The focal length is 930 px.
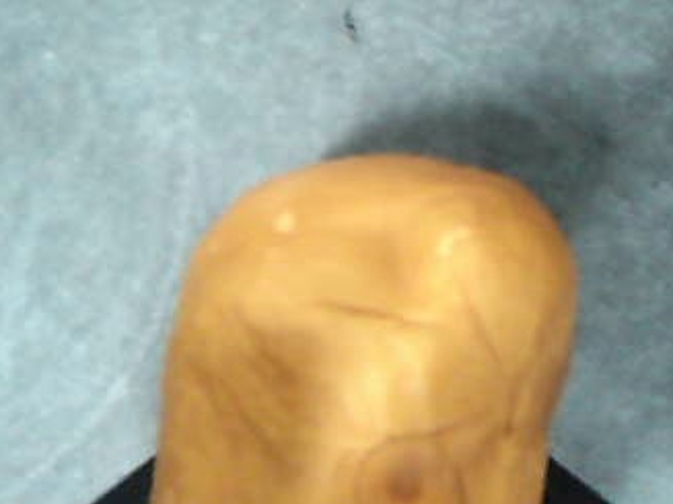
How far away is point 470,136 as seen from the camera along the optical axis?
133 mm

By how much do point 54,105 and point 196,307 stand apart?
0.193 ft

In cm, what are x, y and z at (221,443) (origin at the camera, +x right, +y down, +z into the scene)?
(-1.2, 1.9, 9.3)

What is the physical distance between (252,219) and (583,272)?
56mm

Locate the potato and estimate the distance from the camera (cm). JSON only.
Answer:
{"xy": [363, 389], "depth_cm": 8.9}

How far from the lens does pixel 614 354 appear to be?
134mm

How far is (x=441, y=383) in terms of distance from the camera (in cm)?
9.0

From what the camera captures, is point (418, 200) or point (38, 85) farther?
point (38, 85)

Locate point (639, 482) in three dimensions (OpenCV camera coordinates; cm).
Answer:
(4.5, 3.4, 13.7)

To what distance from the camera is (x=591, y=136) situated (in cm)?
13.0

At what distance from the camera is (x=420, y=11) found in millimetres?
131

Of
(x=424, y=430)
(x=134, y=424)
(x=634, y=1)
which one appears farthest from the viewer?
(x=134, y=424)

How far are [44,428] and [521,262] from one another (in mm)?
91

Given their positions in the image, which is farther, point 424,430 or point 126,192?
point 126,192

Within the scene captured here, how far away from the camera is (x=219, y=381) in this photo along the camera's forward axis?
0.09m

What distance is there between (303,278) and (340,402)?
1.3cm

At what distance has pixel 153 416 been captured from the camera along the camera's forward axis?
0.485 feet

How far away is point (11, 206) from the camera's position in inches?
5.74
